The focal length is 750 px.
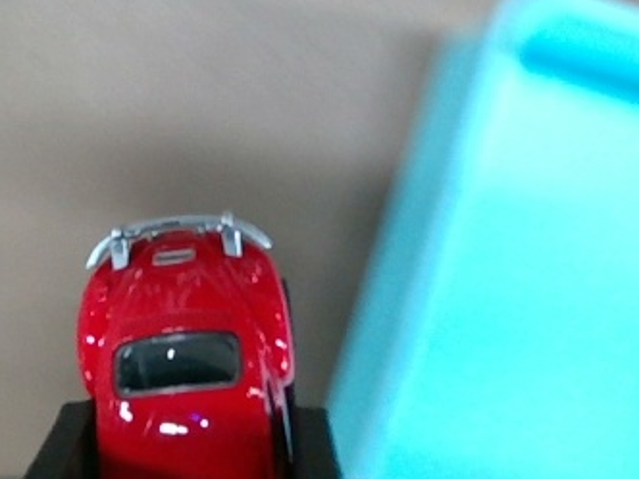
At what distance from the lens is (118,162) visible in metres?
0.326

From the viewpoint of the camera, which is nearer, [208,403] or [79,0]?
[208,403]

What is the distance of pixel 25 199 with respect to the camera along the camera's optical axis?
325 mm

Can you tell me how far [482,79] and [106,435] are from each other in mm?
232

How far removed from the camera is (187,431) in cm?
14.1

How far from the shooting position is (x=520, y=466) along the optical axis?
0.383m

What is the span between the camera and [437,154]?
34.1cm

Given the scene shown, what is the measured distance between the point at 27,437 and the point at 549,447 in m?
0.252

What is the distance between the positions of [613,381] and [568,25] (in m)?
0.186

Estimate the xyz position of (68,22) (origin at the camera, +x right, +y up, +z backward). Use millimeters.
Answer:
(-109, 95, -309)

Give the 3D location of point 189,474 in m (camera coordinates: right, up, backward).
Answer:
(-0.025, -0.044, -0.142)

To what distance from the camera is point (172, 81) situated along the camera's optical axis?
0.320 metres

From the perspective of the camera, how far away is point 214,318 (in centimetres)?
14.8

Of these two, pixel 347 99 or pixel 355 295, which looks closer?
pixel 347 99

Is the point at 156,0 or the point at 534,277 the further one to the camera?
the point at 534,277

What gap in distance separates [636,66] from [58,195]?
0.256m

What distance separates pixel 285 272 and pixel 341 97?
0.275ft

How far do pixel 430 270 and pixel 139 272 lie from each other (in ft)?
0.708

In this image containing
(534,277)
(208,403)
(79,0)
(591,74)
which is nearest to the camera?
(208,403)

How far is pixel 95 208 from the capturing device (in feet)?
1.081

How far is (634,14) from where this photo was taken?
1.106 ft

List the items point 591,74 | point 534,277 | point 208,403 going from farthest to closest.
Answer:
1. point 534,277
2. point 591,74
3. point 208,403

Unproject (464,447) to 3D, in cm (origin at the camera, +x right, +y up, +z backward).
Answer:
(6.9, -10.0, -37.7)
